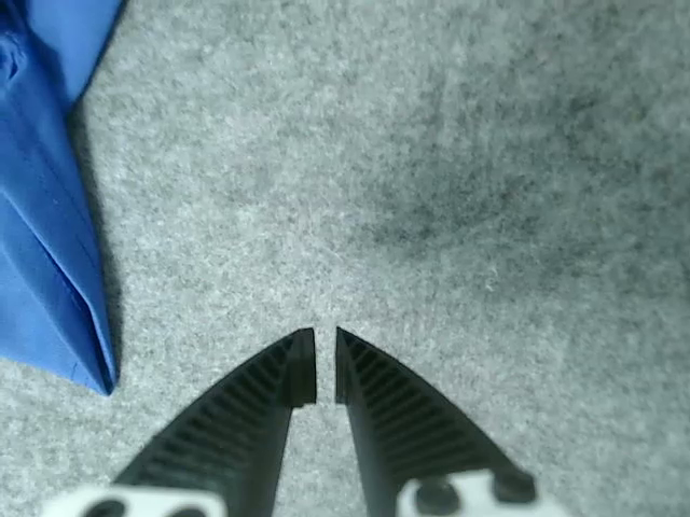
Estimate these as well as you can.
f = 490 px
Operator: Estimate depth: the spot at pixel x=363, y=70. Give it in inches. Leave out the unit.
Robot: 5.6
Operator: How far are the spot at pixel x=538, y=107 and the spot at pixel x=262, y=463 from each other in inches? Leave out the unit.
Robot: 4.6
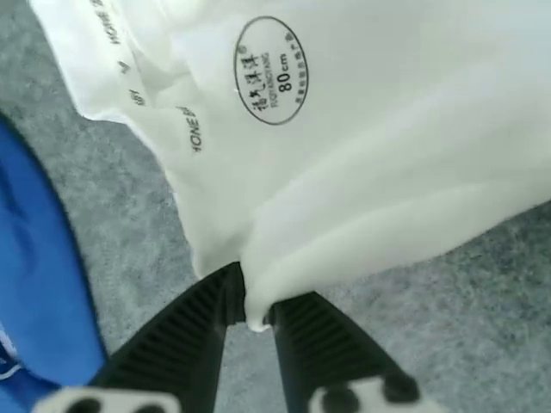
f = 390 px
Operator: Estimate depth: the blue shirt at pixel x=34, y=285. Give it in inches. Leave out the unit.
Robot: 7.7
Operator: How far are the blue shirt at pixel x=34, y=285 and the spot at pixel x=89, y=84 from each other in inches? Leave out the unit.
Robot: 4.3
